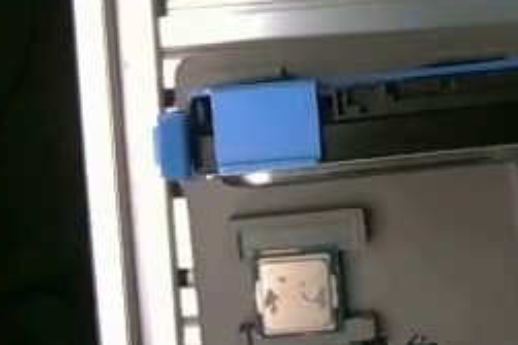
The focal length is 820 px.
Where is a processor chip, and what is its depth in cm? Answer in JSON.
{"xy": [300, 302], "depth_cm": 33.8}
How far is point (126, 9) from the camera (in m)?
0.35
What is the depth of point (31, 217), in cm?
115.5
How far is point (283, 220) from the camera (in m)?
0.34
